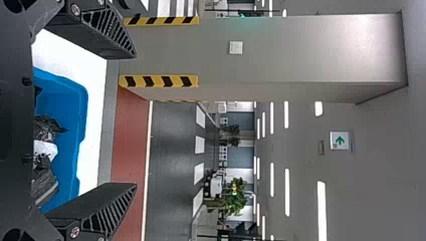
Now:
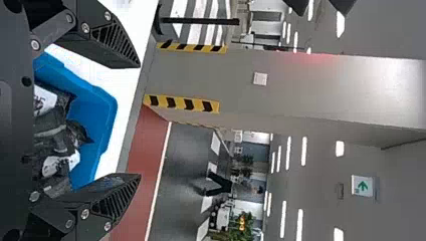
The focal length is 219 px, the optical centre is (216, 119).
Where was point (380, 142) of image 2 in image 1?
[353, 98]
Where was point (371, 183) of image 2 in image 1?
[347, 137]
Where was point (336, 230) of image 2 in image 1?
[318, 183]
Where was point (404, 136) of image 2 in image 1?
[374, 90]
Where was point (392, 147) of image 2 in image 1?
[364, 101]
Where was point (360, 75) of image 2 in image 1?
[332, 35]
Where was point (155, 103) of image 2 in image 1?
[132, 84]
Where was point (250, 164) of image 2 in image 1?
[237, 132]
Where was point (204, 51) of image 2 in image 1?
[175, 24]
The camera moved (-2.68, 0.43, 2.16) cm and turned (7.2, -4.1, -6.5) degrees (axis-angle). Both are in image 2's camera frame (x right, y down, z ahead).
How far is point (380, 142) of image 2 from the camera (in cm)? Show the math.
Match in image 1: (353, 98)
Lens distortion: small
Corrected for the turn = (353, 98) rotated by (-7.2, 4.1, 6.5) degrees = (376, 143)
Parallax in x = 376 - 380 = -4 px, too small to triangulate
Estimated depth ≈ 231.0 cm
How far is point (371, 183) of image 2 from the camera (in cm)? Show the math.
Match in image 1: (347, 137)
Lens distortion: small
Corrected for the turn = (347, 137) rotated by (-7.2, 4.1, 6.5) degrees = (368, 184)
Parallax in x = 368 - 371 = -3 px, too small to triangulate
Estimated depth ≈ 257.1 cm
